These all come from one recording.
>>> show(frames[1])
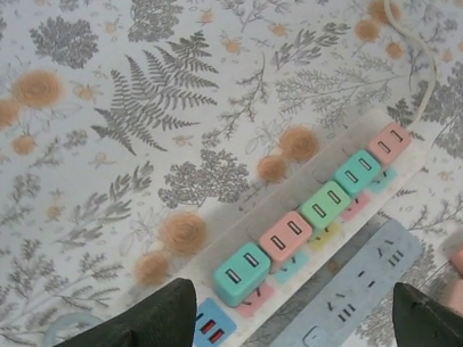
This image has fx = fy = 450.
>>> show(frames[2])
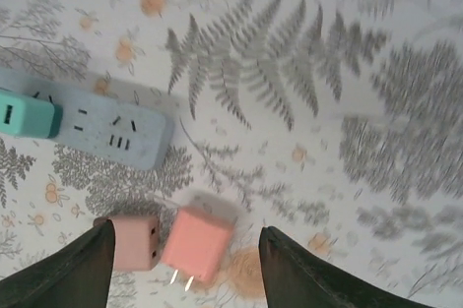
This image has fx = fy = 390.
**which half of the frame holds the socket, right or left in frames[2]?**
left

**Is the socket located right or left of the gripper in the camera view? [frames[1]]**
right

